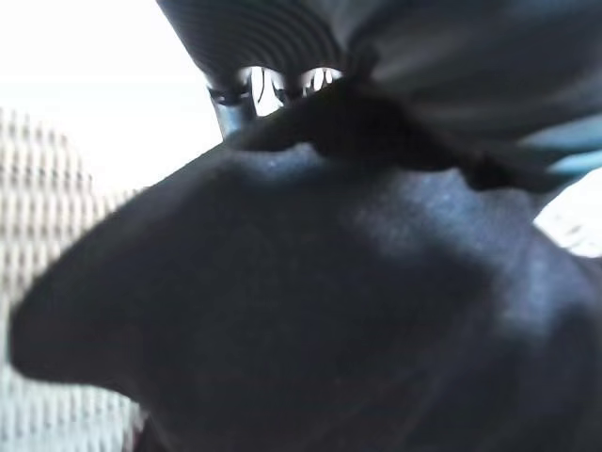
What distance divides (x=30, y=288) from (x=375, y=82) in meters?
0.09

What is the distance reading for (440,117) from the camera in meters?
0.07

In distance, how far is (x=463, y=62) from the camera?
6.1cm

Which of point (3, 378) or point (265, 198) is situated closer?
point (265, 198)

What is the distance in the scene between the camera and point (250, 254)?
0.06 metres

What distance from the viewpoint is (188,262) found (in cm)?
6.4

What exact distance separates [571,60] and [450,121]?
0.071 ft

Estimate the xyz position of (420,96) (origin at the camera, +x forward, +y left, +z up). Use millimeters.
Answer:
(65, -25, 32)

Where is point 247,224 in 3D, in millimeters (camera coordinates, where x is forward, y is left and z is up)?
(65, 13, 4)

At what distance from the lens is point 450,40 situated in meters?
0.06

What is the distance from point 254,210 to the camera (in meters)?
0.07

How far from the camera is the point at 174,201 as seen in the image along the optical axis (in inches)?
2.60

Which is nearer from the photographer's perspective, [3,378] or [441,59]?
[441,59]

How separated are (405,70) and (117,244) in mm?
72

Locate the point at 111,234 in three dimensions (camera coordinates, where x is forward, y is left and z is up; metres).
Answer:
(0.066, 0.044, 0.002)

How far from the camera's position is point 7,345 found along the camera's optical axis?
6.5cm

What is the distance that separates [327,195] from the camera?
0.218 feet

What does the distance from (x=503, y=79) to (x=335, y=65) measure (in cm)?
3.5

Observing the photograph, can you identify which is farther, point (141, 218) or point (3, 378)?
point (3, 378)

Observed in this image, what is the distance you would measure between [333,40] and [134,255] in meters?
0.06
